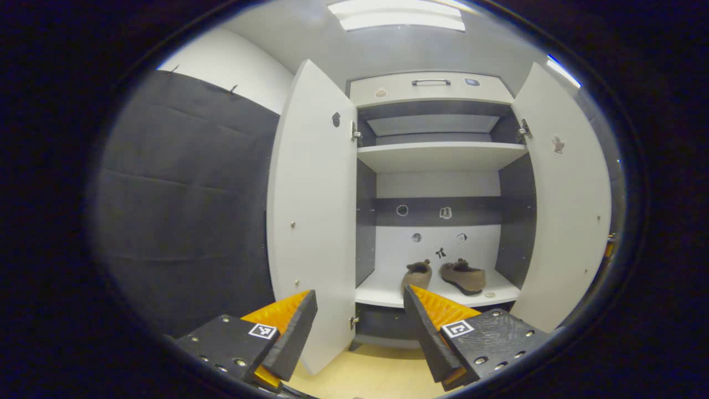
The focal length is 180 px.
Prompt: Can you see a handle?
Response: yes

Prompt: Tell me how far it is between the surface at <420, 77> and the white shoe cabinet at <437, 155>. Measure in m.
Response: ~0.294 metres

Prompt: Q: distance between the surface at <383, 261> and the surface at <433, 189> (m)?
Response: ~0.377 metres

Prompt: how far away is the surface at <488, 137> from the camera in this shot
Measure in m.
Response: ~0.527 metres

